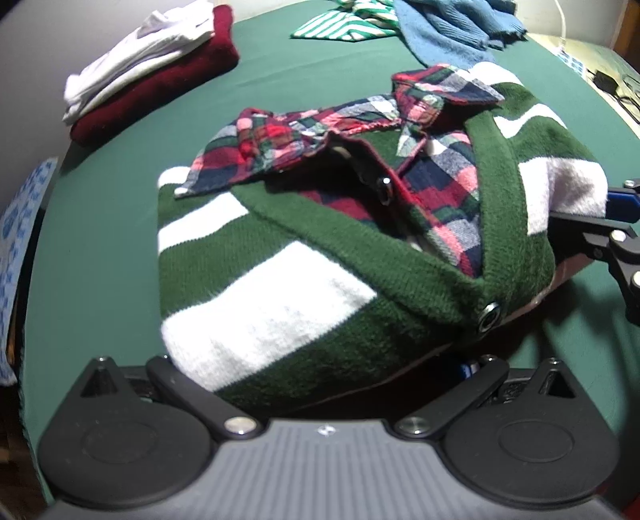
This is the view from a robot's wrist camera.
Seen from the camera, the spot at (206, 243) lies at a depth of 0.117 m.
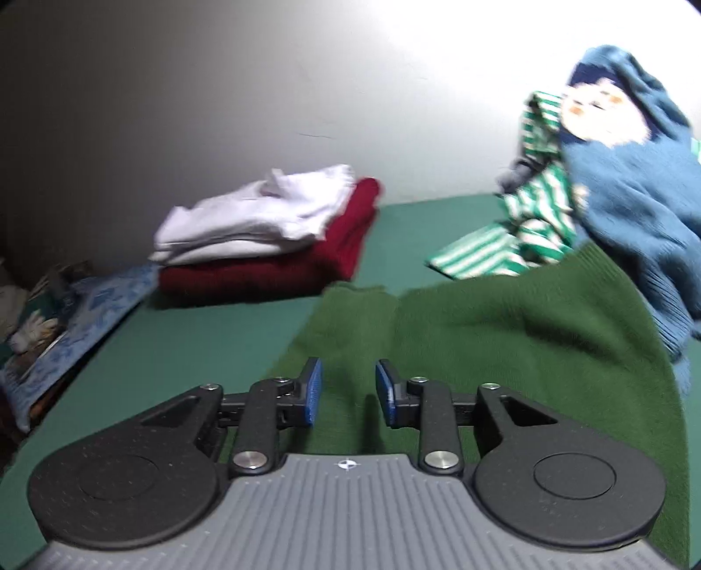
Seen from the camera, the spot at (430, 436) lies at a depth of 0.065 m.
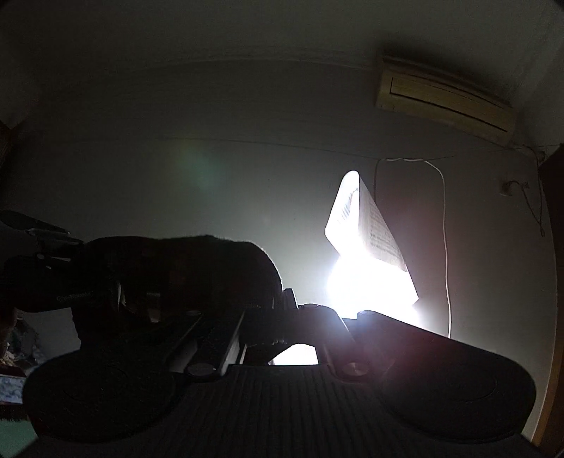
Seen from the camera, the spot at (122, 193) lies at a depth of 0.964 m.
